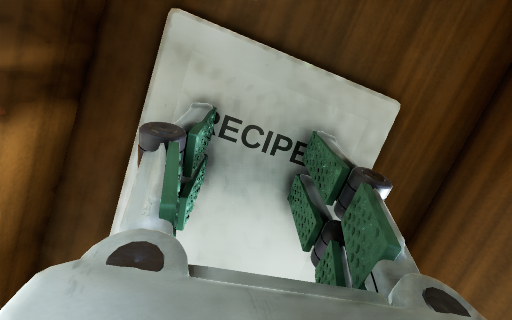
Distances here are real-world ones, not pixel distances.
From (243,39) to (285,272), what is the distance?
0.537 feet

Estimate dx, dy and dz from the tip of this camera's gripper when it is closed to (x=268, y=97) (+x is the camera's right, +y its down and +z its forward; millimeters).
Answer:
(8, -45, 17)

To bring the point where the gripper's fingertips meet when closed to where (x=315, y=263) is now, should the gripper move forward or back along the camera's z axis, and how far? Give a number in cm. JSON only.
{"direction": "back", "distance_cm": 1.8}

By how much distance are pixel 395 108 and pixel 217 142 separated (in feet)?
0.395

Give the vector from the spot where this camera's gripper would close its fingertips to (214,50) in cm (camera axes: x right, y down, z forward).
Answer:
(-2.5, -7.0, 0.9)

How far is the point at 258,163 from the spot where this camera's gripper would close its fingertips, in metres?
0.026

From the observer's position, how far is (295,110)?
149 millimetres

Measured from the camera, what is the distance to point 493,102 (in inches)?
6.98

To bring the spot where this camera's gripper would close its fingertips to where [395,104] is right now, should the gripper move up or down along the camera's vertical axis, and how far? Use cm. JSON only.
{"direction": "up", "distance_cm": 4.2}

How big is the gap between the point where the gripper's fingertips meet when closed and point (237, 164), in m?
0.028

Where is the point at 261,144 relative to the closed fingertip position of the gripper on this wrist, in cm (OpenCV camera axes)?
(0.4, -1.6, 2.3)

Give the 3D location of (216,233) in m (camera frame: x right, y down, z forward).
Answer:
(-0.028, 0.052, 0.163)

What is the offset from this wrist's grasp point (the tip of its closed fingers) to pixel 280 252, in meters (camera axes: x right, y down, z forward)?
(0.018, 0.063, 0.042)

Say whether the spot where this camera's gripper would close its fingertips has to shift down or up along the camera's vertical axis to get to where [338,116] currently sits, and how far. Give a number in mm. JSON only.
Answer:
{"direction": "up", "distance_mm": 34}

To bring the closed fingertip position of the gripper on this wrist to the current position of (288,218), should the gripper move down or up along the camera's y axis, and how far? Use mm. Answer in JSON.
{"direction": "down", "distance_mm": 36}

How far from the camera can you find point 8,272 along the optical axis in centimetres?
15.1

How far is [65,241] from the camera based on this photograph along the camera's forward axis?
0.578 feet

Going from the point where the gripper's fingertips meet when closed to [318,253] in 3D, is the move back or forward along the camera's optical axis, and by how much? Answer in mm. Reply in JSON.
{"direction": "back", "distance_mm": 20}

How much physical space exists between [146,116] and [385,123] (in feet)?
0.510

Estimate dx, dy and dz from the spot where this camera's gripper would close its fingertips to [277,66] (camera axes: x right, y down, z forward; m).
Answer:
(0.013, -0.063, 0.014)
